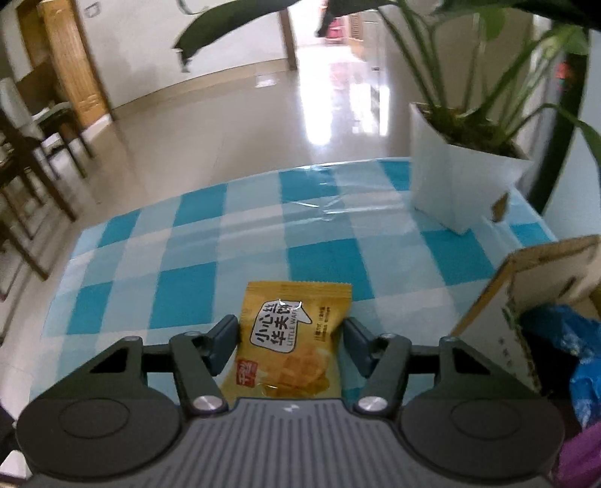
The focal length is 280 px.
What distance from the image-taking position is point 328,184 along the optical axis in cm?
26.5

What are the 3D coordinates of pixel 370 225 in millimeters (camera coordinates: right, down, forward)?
(65, -26, 222)

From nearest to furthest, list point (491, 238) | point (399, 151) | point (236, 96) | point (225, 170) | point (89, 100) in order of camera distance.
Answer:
point (491, 238), point (399, 151), point (225, 170), point (236, 96), point (89, 100)

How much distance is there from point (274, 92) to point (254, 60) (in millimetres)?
733

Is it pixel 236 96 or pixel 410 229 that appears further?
pixel 236 96

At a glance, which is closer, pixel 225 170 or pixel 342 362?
pixel 342 362

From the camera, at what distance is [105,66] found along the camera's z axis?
5.472 ft

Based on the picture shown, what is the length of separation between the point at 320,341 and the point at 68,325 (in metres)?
0.24

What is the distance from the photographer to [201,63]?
1834 millimetres

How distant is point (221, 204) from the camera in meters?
0.27

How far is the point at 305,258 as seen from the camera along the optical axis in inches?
8.16

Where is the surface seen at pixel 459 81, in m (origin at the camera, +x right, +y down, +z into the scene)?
(0.273, -0.285, 0.323)

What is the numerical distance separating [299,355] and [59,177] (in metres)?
2.16

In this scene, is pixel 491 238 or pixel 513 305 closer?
pixel 513 305

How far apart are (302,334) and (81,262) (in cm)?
28.3

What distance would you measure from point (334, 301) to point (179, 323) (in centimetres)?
11.4

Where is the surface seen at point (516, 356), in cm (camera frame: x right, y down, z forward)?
(8.5, 3.7, 7.4)

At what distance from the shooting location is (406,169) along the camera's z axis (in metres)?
0.27

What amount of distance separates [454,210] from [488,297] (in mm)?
119

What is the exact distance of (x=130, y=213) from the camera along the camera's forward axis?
296 millimetres

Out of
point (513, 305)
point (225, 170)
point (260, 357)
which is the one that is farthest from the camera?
point (225, 170)

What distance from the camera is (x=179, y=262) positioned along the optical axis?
0.23m

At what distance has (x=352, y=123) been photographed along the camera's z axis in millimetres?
1056
